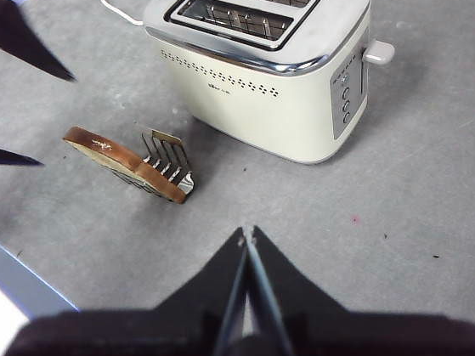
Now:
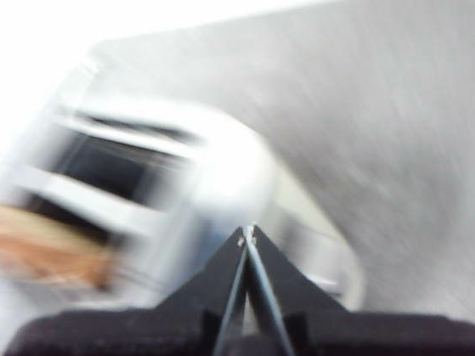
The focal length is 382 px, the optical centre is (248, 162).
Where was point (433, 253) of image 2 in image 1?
[404, 99]
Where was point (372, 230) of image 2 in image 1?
[369, 86]
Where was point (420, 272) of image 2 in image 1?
[395, 107]
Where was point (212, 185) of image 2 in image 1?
out of view
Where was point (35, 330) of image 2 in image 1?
on the gripper
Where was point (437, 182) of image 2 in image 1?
[412, 65]
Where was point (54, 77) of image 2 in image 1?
out of view
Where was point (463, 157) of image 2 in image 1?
[429, 54]
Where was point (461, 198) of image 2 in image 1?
[424, 74]
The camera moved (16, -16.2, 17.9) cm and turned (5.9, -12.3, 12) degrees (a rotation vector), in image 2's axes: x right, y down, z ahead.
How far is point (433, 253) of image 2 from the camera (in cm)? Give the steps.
In image 1: (404, 99)
Lens distortion: small
Corrected for the turn = (404, 99) rotated by (-5.9, 12.3, -12) degrees = (491, 91)
Disparity in y = 91 - 253 = -162 px
Pixels from centre = 91 - 162 = -71 px
Depth = (focal length * move down - pixels from centre * move ahead) / disparity = (382 * (-16.2) - (-71) * 17.9) / (-162) = (-6188.4 - (-1270.9)) / (-162) = -4917.5 / (-162) = 30.4 cm
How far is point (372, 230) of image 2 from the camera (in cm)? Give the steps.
In image 1: (369, 86)
Lens distortion: small
Corrected for the turn = (369, 86) rotated by (-5.9, 12.3, -12) degrees = (447, 87)
Disparity in y = 87 - 230 = -143 px
Pixels from centre = 87 - 162 = -75 px
Depth = (focal length * move down - pixels from centre * move ahead) / disparity = (382 * (-16.2) - (-75) * 17.9) / (-143) = (-6188.4 - (-1342.5)) / (-143) = -4845.9 / (-143) = 33.9 cm
